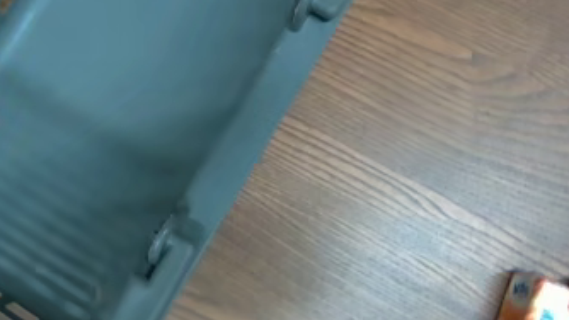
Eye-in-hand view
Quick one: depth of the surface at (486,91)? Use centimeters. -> 46.8 centimeters from the camera.
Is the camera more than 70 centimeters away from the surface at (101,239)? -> No.
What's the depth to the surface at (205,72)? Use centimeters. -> The camera is 45.1 centimeters from the surface at (205,72).
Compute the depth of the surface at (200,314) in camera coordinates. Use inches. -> Maybe 17.7 inches.
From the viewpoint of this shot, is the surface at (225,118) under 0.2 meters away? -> No.
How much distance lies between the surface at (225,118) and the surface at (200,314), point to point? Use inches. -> That's roughly 6.3 inches.
